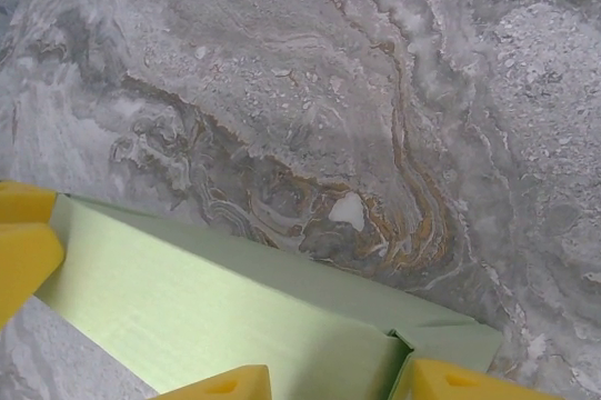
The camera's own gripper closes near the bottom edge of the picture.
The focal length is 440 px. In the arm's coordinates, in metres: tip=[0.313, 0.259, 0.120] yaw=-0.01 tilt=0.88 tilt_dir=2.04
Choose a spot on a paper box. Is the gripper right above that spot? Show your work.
Paper box: at (187, 303)
Spot straight below the gripper: (340, 382)
Offset right in the image ≈ -0.051 m
Offset up in the image ≈ 0.020 m
Image right, in the arm's axes = (cos(yaw), sin(yaw)) = (cos(-0.01), sin(-0.01)) = (1.000, -0.010)
Image up, in the arm's axes = (-sin(yaw), cos(yaw)) = (0.010, 1.000)
Move = offset right × image right + offset up × image up = -0.051 × (1.000, -0.010) + 0.020 × (0.010, 1.000) = (-0.051, 0.021) m
Target = tip + move = (0.313, 0.259) + (-0.051, 0.021) = (0.262, 0.280) m
Distance to move = √((-0.051)² + 0.021²) = 0.055 m
Lined up (within 0.02 m)? 0.055 ≥ 0.02, so no
